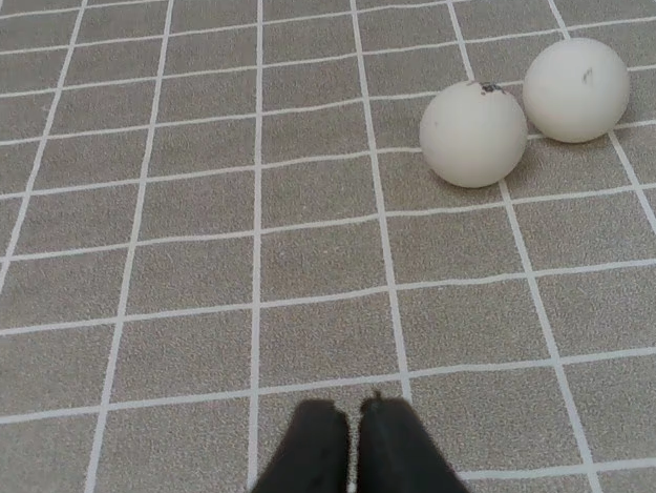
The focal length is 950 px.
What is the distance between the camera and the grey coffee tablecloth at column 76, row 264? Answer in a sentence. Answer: Along the camera's viewing axis, the grey coffee tablecloth at column 76, row 264 is 0.348 metres out.
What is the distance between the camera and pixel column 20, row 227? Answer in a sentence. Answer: Along the camera's viewing axis, pixel column 20, row 227 is 0.367 metres out.
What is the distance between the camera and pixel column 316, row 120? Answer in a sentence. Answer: Along the camera's viewing axis, pixel column 316, row 120 is 0.401 metres out.
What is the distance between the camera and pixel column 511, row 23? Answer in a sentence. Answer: Along the camera's viewing axis, pixel column 511, row 23 is 0.443 metres out.
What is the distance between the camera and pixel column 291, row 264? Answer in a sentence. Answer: Along the camera's viewing axis, pixel column 291, row 264 is 0.338 metres out.
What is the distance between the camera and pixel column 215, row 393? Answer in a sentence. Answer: Along the camera's viewing axis, pixel column 215, row 393 is 0.300 metres out.
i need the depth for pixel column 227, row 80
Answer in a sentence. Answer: The distance between the lens and pixel column 227, row 80 is 0.429 metres.
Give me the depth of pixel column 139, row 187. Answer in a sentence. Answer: The camera sees pixel column 139, row 187 at a depth of 0.378 metres.
